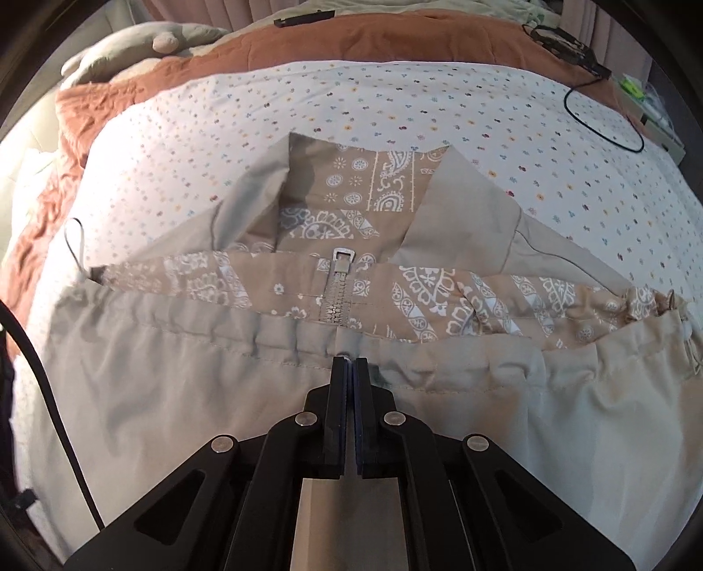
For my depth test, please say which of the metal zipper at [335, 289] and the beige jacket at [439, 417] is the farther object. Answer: The metal zipper.
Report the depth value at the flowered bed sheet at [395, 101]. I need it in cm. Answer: Approx. 29.1 cm.
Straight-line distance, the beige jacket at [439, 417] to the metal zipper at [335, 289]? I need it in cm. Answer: Approx. 8.2 cm.
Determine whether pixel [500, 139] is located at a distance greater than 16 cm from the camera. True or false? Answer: True.
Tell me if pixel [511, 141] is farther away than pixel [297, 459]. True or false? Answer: True.
